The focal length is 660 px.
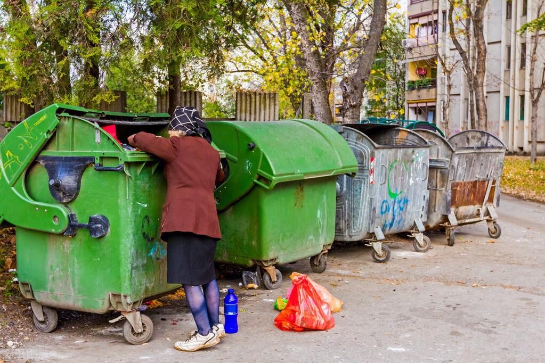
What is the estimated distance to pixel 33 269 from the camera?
473cm

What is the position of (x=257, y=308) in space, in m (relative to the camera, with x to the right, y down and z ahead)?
(-0.13, 1.06, 5.50)

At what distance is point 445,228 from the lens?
880 cm

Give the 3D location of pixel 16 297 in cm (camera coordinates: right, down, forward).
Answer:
(-204, 93, 529)

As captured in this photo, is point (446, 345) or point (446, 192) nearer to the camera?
point (446, 345)

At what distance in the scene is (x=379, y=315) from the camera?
5.28m

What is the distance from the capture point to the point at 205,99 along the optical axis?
10828mm

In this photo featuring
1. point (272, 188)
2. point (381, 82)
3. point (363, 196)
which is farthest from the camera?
point (381, 82)

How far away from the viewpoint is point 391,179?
25.3 feet

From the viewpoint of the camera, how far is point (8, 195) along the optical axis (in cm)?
471

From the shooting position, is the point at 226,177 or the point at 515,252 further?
the point at 515,252

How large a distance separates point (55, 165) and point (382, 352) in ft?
8.42

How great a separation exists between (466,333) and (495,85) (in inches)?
1230

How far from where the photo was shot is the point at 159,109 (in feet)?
27.8

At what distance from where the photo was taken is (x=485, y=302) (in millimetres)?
5684

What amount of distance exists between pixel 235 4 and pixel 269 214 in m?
3.21

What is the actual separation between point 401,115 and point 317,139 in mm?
35622

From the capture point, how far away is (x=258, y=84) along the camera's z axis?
22.2 m

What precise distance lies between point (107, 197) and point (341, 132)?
367 centimetres

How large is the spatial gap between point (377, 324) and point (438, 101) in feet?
119

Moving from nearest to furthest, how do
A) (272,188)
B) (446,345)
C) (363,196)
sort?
(446,345)
(272,188)
(363,196)

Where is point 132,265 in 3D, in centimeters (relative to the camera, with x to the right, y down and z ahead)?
(-94, 56, 446)
